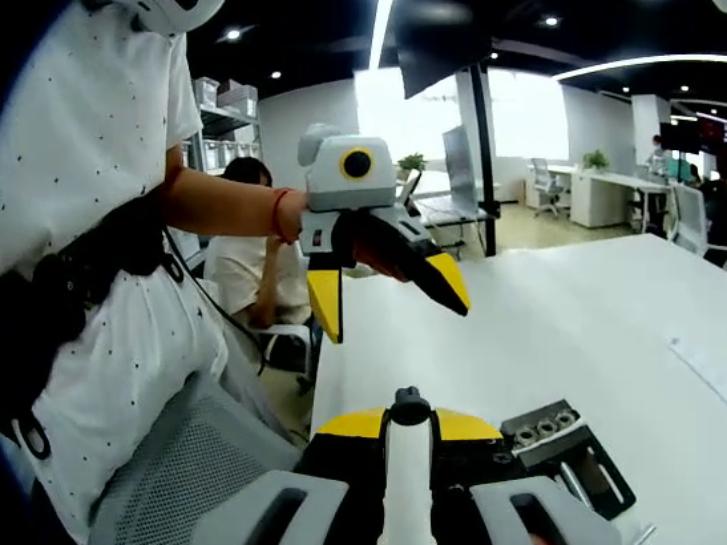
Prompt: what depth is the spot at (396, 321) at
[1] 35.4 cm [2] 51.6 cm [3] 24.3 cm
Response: [2] 51.6 cm

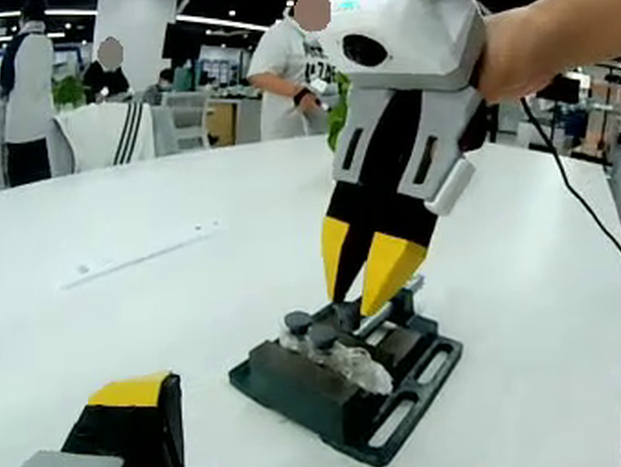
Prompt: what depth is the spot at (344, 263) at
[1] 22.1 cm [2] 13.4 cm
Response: [1] 22.1 cm

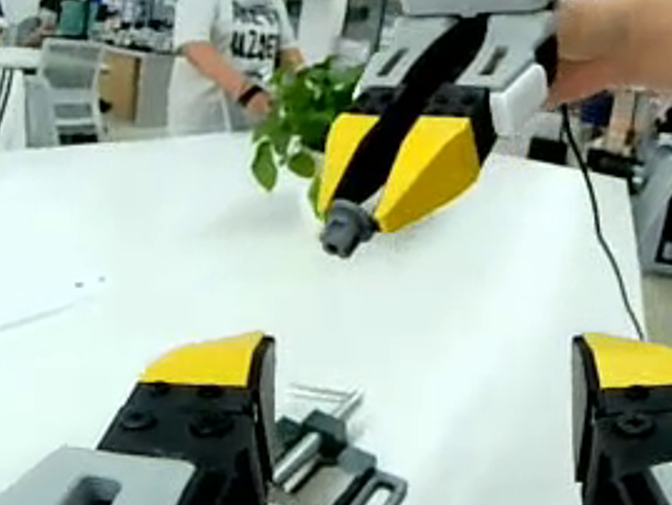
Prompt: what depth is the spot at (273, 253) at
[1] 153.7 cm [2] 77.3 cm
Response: [2] 77.3 cm

